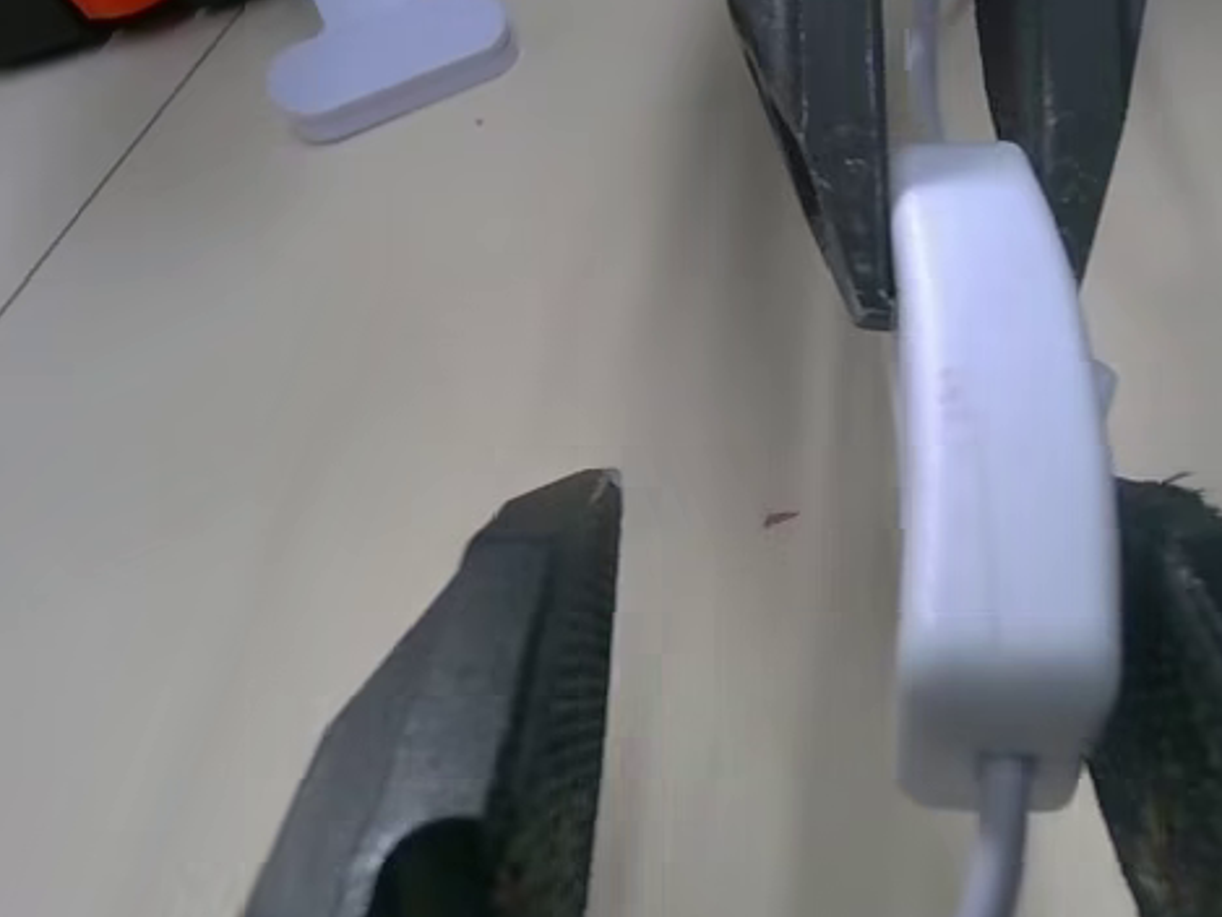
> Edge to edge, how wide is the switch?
1.4 centimetres
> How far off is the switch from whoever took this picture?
7.0 centimetres
